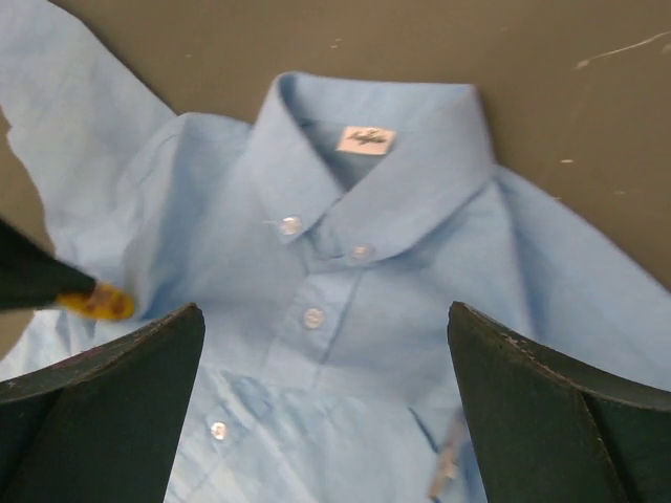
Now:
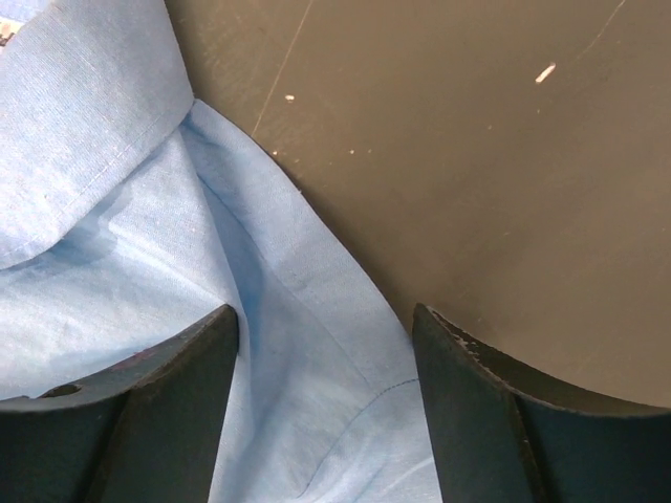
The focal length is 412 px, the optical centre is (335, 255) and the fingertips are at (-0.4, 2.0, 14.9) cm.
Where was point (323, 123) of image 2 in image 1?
[594, 175]
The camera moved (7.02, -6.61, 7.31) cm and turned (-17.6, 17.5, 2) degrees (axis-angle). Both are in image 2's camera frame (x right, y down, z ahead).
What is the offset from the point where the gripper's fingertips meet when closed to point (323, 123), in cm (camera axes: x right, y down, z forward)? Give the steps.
Same point in image 1: (594, 175)
Lens distortion: small
Corrected for the turn = (594, 175) rotated by (17.6, -17.5, -2) degrees = (455, 44)
Parallax in x = 455 − 323 = 132 px
Pixels from centre = 455 − 335 = 120 px
Depth = (focal length × move right − pixels from centre × move ahead) ÷ parallax = (412 × 7.02 − 120 × 7.31) ÷ 132 = (2892.24 − 877.2) ÷ 132 = 2015.04 ÷ 132 = 15.3 cm
Right of the camera = (x − centre x) × depth ÷ focal length = (323 − 335) × 15.3 ÷ 412 = -0.4 cm
Down from the camera = (y − centre y) × depth ÷ focal length = (123 − 255) × 15.3 ÷ 412 = -4.9 cm
From the fingertips = (right, down, depth) − fingertips = (-0.4, -4.9, 15.3) − (-0.4, 2.0, 14.9) = (0.0, -6.9, 0.4) cm
Between the fingers? no
